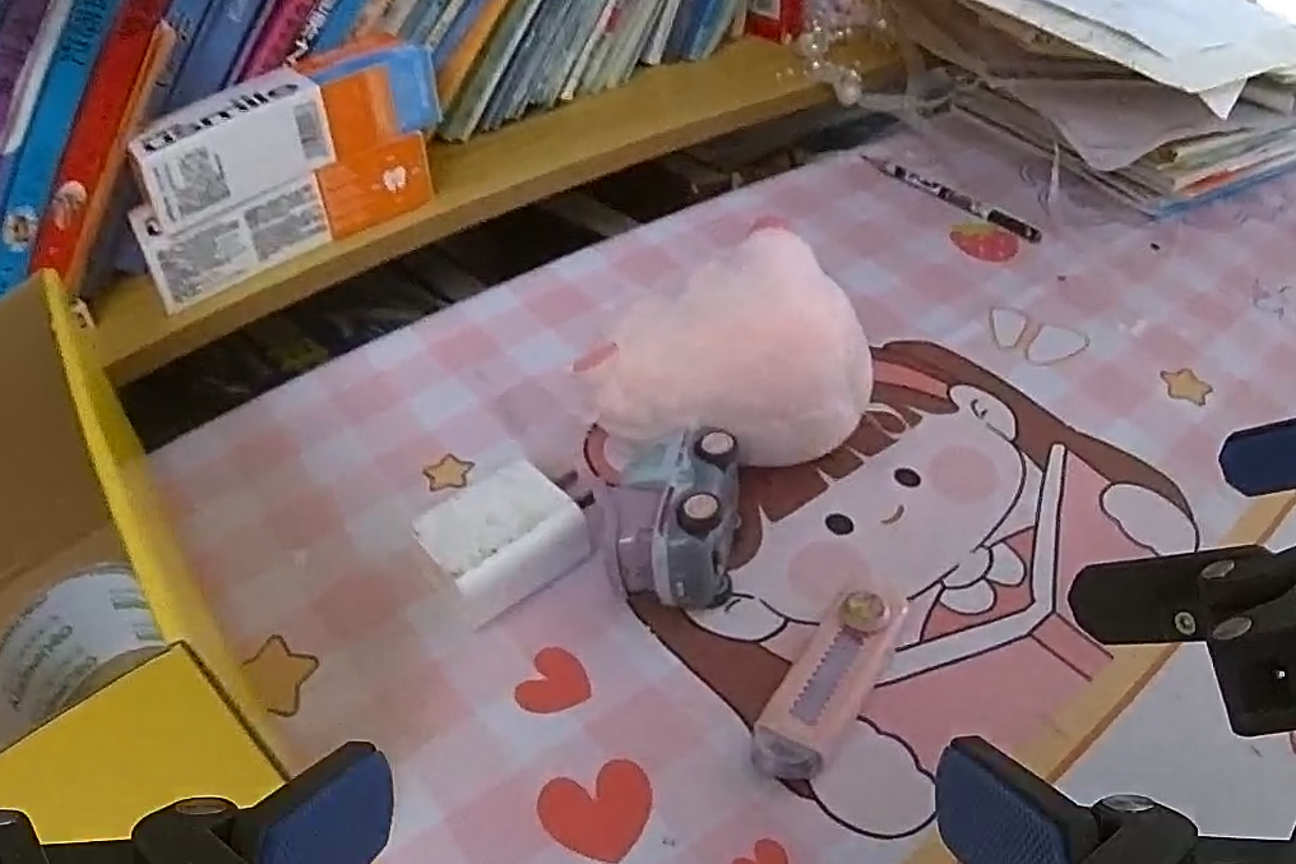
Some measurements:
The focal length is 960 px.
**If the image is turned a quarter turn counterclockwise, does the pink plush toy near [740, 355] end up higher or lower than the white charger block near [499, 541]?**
higher

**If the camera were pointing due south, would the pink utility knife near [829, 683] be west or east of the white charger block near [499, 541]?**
west

